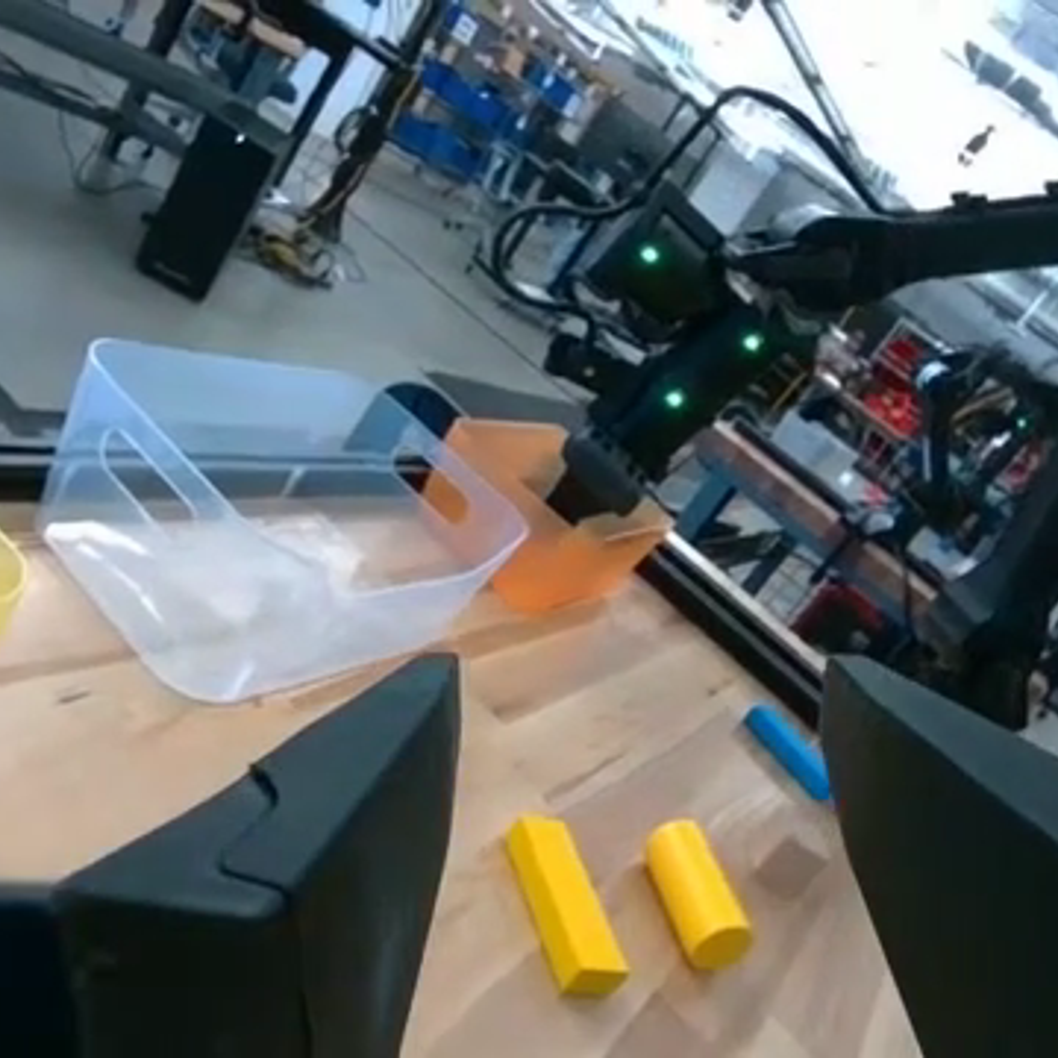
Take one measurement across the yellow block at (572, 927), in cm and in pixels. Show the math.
Actual span: about 7.5 cm
Opposite edges: (526, 819), (601, 994)
Apparent span = sqrt((601 - 526)^2 + (994 - 819)^2) = 190 px
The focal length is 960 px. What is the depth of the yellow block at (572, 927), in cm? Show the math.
Depth = focal length * actual span / apparent span = 960 * 7.5 / 190 = 37.9 cm
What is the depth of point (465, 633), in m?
0.543
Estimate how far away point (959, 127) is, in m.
3.903
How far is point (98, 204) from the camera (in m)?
3.501
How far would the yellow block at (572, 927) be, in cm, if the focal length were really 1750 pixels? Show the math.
Depth = focal length * actual span / apparent span = 1750 * 7.5 / 190 = 69.1 cm
